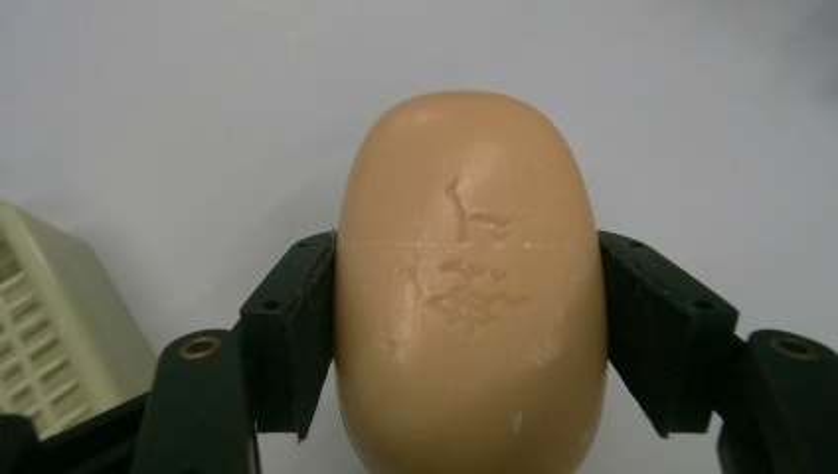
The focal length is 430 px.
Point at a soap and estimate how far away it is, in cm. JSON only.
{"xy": [473, 352], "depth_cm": 7.3}
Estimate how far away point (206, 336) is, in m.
0.07
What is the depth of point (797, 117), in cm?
19.4
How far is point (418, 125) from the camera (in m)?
0.09
